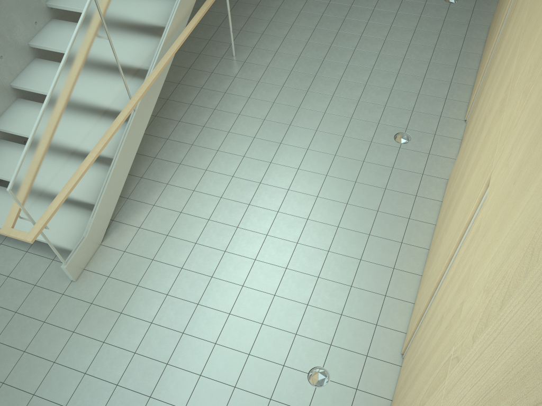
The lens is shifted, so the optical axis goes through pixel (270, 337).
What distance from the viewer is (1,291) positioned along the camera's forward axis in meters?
4.38

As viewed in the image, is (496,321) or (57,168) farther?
(57,168)

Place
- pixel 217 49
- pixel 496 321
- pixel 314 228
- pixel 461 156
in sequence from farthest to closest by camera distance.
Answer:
pixel 217 49
pixel 314 228
pixel 461 156
pixel 496 321

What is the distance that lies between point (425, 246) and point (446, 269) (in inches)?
69.5

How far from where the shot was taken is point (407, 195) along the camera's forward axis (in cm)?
467

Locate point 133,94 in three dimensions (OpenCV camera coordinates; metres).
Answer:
(-1.35, -2.39, 4.41)

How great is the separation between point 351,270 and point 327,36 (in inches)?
150

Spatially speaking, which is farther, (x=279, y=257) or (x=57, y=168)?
(x=279, y=257)

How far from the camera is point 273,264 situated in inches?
172

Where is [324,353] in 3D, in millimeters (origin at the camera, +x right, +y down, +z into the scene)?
(462, 139, 3906)

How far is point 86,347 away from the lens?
4054 mm

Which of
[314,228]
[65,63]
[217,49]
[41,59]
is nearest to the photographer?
[65,63]

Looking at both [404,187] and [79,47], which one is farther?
[404,187]

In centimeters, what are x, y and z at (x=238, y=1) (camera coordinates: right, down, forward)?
(-46, -486, 650)

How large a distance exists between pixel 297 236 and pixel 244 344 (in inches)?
51.2

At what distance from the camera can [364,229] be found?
450 centimetres

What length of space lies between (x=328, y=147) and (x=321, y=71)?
4.52ft

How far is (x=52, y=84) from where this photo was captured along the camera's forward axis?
137 inches

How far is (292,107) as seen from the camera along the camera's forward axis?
5.40m

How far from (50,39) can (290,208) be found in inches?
127

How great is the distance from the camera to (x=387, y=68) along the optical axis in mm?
5637

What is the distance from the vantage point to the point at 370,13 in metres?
6.20

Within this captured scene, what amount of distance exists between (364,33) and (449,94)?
159cm
